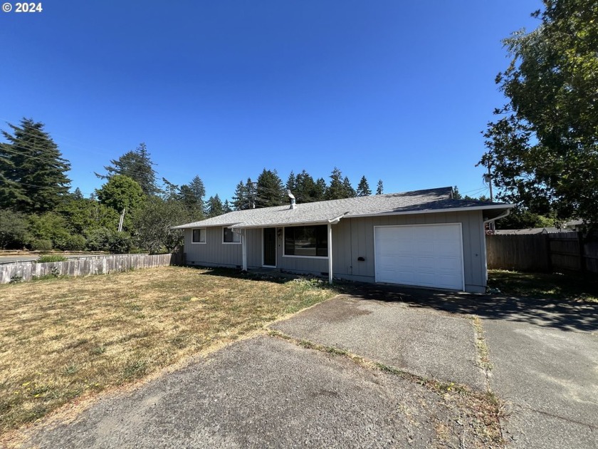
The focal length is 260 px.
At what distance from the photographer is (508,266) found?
12.6m

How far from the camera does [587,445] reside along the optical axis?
1.91 meters

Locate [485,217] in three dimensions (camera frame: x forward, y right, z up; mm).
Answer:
(7852, 5747, 230)

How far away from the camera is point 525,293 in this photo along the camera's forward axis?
7191 millimetres

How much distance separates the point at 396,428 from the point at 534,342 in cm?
330

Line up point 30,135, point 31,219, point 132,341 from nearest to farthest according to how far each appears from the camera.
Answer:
1. point 132,341
2. point 31,219
3. point 30,135

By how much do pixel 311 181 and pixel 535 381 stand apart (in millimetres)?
44938

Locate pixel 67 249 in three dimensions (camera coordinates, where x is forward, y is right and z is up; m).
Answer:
(27.20, -24.61, -2.69)

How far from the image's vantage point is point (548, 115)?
880 centimetres

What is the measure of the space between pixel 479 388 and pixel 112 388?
3861 mm

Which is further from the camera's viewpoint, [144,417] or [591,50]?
[591,50]

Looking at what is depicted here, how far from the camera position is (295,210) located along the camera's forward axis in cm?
1323

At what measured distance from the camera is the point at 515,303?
6.18 m

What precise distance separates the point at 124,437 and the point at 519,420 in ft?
10.7

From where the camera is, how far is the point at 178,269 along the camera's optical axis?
44.2 ft

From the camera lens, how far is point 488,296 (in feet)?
22.3

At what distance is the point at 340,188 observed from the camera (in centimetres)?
4394

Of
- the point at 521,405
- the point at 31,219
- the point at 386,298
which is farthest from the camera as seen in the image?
the point at 31,219

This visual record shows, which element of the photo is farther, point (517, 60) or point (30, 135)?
point (30, 135)

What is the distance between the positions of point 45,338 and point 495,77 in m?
15.9

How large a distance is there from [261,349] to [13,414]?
2.45 m

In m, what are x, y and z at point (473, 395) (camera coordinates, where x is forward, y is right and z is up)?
(2.54, 1.73, -1.70)
